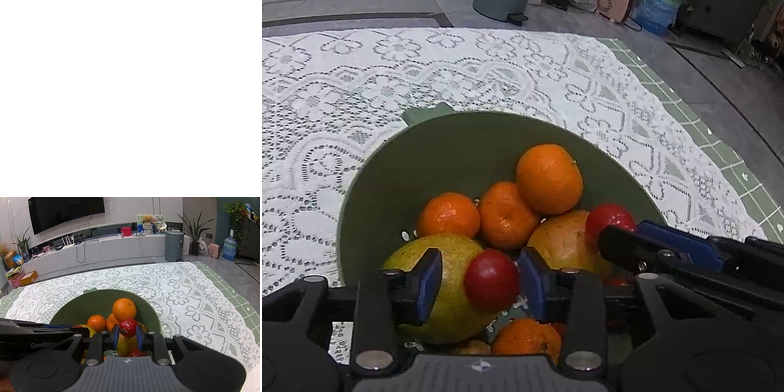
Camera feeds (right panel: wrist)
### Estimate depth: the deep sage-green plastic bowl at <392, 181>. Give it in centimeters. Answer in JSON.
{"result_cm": 20.8}

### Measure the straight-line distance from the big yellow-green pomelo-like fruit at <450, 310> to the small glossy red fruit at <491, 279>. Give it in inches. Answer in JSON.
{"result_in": 1.2}

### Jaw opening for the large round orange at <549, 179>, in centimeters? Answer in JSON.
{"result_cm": 4.2}

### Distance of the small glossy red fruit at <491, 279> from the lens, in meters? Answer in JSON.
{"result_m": 0.163}

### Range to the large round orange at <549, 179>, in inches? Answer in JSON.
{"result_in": 8.8}

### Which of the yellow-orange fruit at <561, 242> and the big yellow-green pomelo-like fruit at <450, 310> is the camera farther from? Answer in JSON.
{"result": "yellow-orange fruit"}

